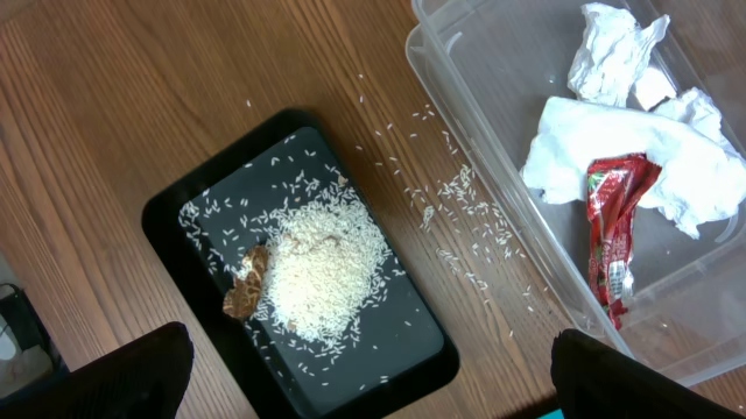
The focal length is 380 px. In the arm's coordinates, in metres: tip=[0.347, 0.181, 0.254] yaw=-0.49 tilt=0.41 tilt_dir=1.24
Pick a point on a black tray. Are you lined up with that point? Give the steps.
Black tray: at (402, 350)
Going straight down, the gripper lands at: (392, 232)
Gap right in the image ≈ 0.011 m
Gap up in the image ≈ -0.114 m
Image right, in the arm's axes = (cos(yaw), sin(yaw)) = (cos(-0.49), sin(-0.49)) = (0.882, -0.471)
Image up, in the arm's axes = (-sin(yaw), cos(yaw)) = (0.471, 0.882)
Move = gap right · image right + gap up · image up = 0.011 · (0.882, -0.471) + (-0.114) · (0.471, 0.882) = (-0.044, -0.106) m
New position = tip + move = (0.347, 0.181) + (-0.044, -0.106) = (0.303, 0.075) m
Distance to move = √((-0.044)² + (-0.106)²) = 0.115 m
Lined up (within 0.02 m)? 0.115 ≥ 0.02, so no
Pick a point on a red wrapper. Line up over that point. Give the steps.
Red wrapper: at (623, 176)
Going straight down, the gripper lands at: (392, 232)
Gap right in the image ≈ 0.182 m
Gap up in the image ≈ 0.052 m
Image right, in the arm's axes = (cos(yaw), sin(yaw)) = (cos(-0.49), sin(-0.49)) = (0.882, -0.471)
Image up, in the arm's axes = (-sin(yaw), cos(yaw)) = (0.471, 0.882)
Move = gap right · image right + gap up · image up = 0.182 · (0.882, -0.471) + 0.052 · (0.471, 0.882) = (0.185, -0.040) m
New position = tip + move = (0.347, 0.181) + (0.185, -0.040) = (0.532, 0.141) m
Distance to move = √(0.185² + (-0.040)²) = 0.189 m
Lined up to begin with (within 0.02 m)? 0.189 ≥ 0.02, so no
